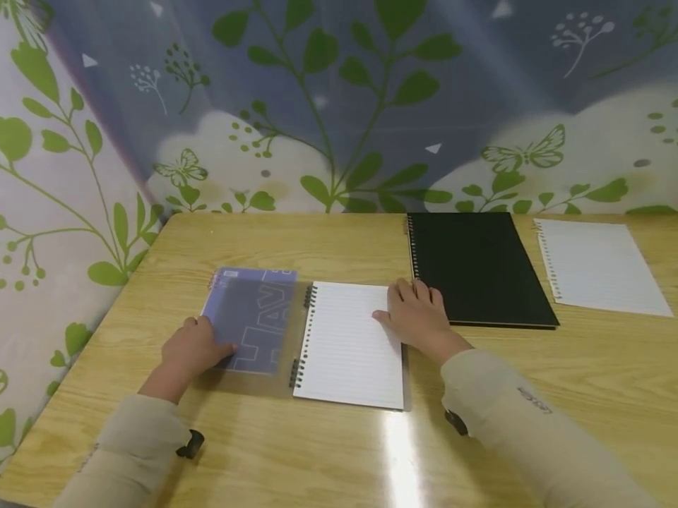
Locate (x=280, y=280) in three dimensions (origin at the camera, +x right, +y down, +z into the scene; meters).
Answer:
(-0.102, 0.051, 0.613)

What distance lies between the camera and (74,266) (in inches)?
20.35

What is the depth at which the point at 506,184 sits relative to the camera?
658 millimetres

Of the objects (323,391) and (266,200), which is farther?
(266,200)

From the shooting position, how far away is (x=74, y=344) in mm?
523

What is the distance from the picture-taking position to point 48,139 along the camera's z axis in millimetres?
461

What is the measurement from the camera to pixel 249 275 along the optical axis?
0.622m

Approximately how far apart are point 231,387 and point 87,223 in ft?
1.220

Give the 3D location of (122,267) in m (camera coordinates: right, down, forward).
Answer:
(-0.399, 0.029, 0.613)

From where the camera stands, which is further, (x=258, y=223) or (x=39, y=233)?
(x=258, y=223)

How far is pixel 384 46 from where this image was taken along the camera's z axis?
1.551 ft

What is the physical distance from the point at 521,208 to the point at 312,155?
1.306 feet

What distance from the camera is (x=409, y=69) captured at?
0.494m

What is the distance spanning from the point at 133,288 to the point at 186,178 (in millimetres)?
266

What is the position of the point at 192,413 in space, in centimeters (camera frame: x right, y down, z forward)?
(-19.7, 24.0, 45.9)

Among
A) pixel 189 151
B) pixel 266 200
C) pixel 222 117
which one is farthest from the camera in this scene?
pixel 266 200

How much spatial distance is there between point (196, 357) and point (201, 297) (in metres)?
0.201

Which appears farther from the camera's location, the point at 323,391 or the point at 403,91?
the point at 403,91

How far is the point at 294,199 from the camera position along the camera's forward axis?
0.729 metres

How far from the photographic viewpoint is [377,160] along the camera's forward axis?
2.067ft

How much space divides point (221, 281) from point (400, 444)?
38.7 cm

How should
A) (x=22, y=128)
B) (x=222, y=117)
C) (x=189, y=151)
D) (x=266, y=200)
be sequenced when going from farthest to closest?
(x=266, y=200) → (x=189, y=151) → (x=222, y=117) → (x=22, y=128)

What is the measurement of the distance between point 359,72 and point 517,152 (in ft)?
0.914
